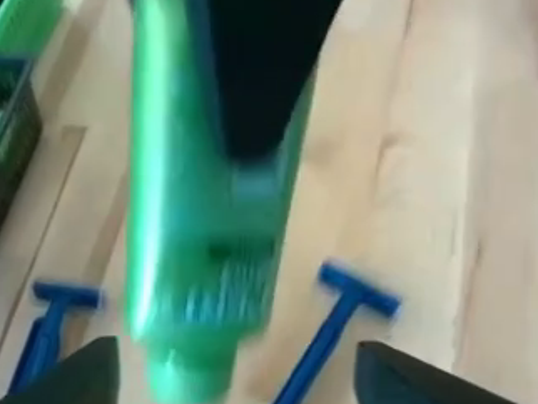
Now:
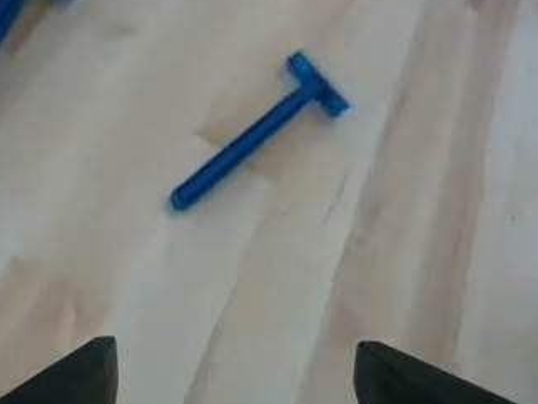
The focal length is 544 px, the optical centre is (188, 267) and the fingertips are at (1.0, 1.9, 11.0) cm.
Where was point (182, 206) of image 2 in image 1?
out of view
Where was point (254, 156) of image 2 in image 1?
[310, 394]
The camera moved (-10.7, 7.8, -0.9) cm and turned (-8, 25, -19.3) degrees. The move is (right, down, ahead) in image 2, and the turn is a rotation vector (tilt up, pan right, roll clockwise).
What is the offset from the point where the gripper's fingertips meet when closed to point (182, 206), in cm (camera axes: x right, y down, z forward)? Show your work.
Match in image 1: out of view, so can't triangulate
Depth ≈ 24.2 cm
Right of the camera = (x - centre x) · depth / focal length = (182 - 188) · 24.2 / 544 = -0.3 cm
Down from the camera = (y - centre y) · depth / focal length = (206 - 267) · 24.2 / 544 = -2.7 cm
From the fingertips = (right, down, depth) - fingertips = (-0.3, -2.7, 24.2) - (1.0, 1.9, 11.0) = (-1.3, -4.6, 13.2) cm
Is that point where the fingertips would close? no
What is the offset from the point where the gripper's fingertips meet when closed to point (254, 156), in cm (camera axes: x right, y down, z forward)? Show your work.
Match in image 1: (310, 394)
Lens distortion: small
Without the rotation = (310, 394) rotated by (8, -25, 19.3) degrees = (37, 310)
Disparity in x = 37 - 254 = -217 px
Pixels from centre = 37 - 188 = -151 px
Depth = (focal length · move right - pixels from centre · move ahead) / disparity = (544 · (-10.7) - (-151) · (-0.9)) / (-217) = (-5820.8 - 135.9) / (-217) = -5956.7 / (-217) = 27.5 cm
Right of the camera = (x - centre x) · depth / focal length = (254 - 188) · 27.5 / 544 = 3.3 cm
Down from the camera = (y - centre y) · depth / focal length = (156 - 267) · 27.5 / 544 = -5.6 cm
From the fingertips = (right, down, depth) - fingertips = (3.3, -5.6, 27.5) - (1.0, 1.9, 11.0) = (2.3, -7.5, 16.5) cm
Is that point where the fingertips would close? no
